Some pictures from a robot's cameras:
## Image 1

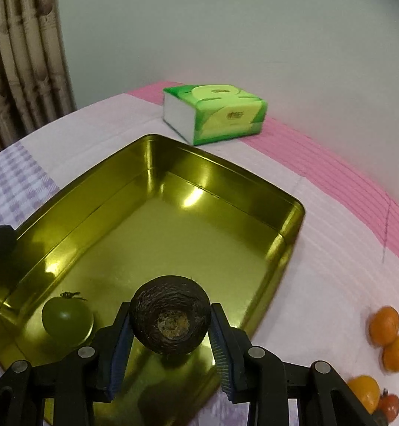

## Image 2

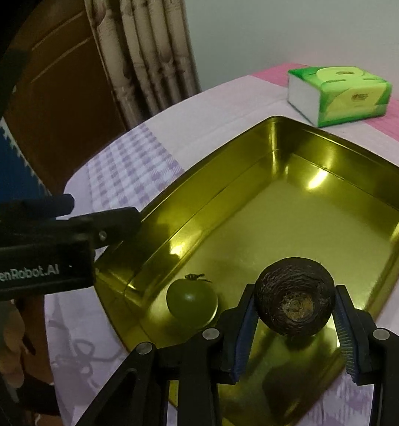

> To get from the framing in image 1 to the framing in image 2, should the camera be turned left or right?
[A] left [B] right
[A]
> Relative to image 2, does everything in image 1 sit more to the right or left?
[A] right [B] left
[B]
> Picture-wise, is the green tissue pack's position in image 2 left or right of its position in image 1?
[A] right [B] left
[A]
